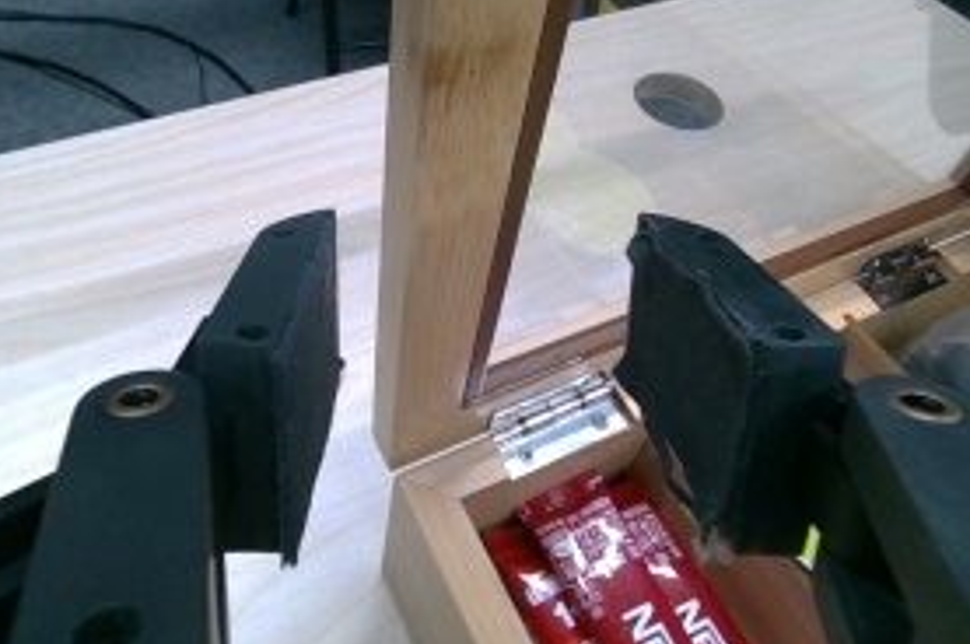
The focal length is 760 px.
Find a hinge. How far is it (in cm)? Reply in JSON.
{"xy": [555, 421], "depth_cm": 20.2}
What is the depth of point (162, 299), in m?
0.305
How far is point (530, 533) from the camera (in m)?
0.211
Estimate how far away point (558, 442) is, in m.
0.200
